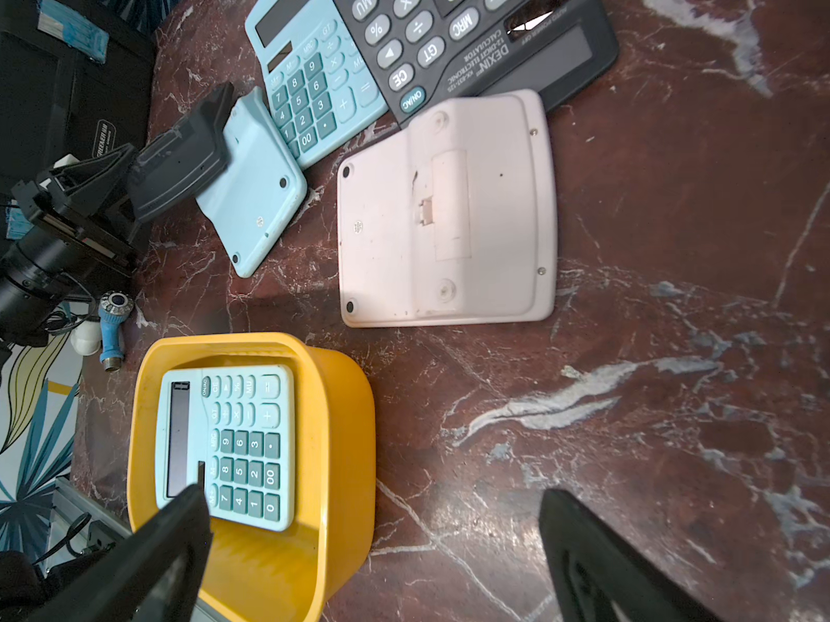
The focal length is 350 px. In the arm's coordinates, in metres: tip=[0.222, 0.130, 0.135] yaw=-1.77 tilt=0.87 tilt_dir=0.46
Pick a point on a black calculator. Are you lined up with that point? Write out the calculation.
Black calculator: at (440, 48)
Spot straight below the gripper: (505, 442)
Offset right in the image: about -0.014 m
Offset up in the image: about 0.214 m
Image right, in the arm's axes = (cos(yaw), sin(yaw)) = (cos(-1.77), sin(-1.77)) = (-0.198, -0.980)
Image up, in the arm's axes = (-sin(yaw), cos(yaw)) = (0.980, -0.198)
Move = offset right * image right + offset up * image up = -0.014 * (-0.198, -0.980) + 0.214 * (0.980, -0.198) = (0.212, -0.029) m
Goal = tip + move = (0.222, 0.130) + (0.212, -0.029) = (0.434, 0.101) m
Length of the move = sqrt(0.212^2 + (-0.029)^2) = 0.214 m
Lined up (within 0.02 m)? 0.214 >= 0.02, so no
